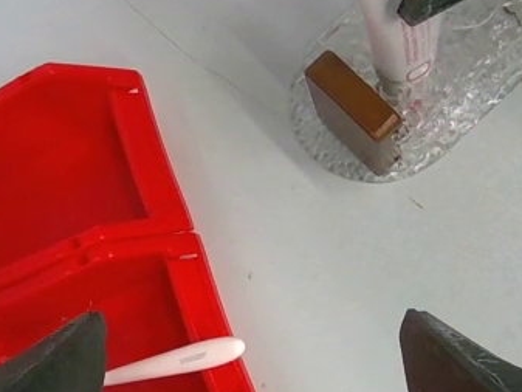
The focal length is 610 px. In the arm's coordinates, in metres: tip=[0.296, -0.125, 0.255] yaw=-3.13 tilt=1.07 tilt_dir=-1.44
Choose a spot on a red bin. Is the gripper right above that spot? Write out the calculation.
Red bin: pixel (7, 191)
Spot straight below the gripper: (343, 335)
Gap right in the picture ≈ -0.243 m
Gap up in the picture ≈ 0.109 m
Picture right, in the arm's axes = (cos(yaw), sin(yaw)) = (cos(-3.13), sin(-3.13)) = (-1.000, -0.012)
Picture up, in the arm's axes = (-sin(yaw), cos(yaw)) = (0.012, -1.000)
Move = gap right · picture right + gap up · picture up = -0.243 · (-1.000, -0.012) + 0.109 · (0.012, -1.000) = (0.244, -0.106) m
New position = tip + move = (0.296, -0.125) + (0.244, -0.106) = (0.540, -0.231) m
Distance to move = √(0.244² + (-0.106)²) = 0.266 m
Lined up (within 0.02 m)? 0.266 ≥ 0.02, so no
